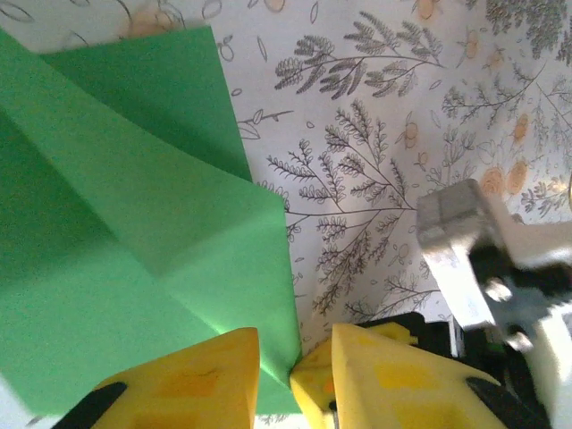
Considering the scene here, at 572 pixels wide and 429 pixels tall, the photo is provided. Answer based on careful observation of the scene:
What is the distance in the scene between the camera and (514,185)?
0.896ft

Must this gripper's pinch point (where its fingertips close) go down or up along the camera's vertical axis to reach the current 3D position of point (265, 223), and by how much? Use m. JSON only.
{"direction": "up", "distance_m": 0.031}

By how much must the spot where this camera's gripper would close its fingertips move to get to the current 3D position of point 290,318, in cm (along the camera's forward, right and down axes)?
(7.0, -0.1, 1.4)

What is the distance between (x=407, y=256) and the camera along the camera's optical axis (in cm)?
21.1

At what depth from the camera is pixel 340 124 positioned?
0.16 m

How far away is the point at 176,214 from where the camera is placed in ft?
0.39

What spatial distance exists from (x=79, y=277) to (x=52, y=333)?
0.78 inches

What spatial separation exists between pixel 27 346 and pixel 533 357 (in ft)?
0.56

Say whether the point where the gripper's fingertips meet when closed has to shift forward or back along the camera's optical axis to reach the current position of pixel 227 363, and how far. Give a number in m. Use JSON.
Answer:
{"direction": "back", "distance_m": 0.023}

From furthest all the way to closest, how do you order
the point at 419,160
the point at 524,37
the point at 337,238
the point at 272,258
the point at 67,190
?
the point at 524,37
the point at 419,160
the point at 337,238
the point at 272,258
the point at 67,190

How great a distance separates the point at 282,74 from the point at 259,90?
0.01 meters

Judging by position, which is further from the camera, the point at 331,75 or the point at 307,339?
the point at 307,339

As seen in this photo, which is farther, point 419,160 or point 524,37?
point 524,37

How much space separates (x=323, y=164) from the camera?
157 millimetres

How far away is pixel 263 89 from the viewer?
0.13 meters

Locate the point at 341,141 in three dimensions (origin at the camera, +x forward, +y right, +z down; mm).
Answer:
(161, 24, -34)

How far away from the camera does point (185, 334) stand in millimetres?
137

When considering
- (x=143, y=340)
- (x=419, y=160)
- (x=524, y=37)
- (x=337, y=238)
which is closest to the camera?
(x=143, y=340)

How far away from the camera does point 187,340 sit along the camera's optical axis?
13.7cm

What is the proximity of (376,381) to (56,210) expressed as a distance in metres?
0.10

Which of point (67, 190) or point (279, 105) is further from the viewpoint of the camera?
point (279, 105)

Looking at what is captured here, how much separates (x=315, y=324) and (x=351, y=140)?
0.307ft

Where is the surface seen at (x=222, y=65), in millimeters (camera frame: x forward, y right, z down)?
(122, -24, -52)

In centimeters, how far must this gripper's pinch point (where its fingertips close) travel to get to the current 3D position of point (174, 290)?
5.6

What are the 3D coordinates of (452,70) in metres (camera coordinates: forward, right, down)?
(0.196, 0.093, -0.082)

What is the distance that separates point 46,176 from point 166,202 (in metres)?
0.03

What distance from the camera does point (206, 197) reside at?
12.4 cm
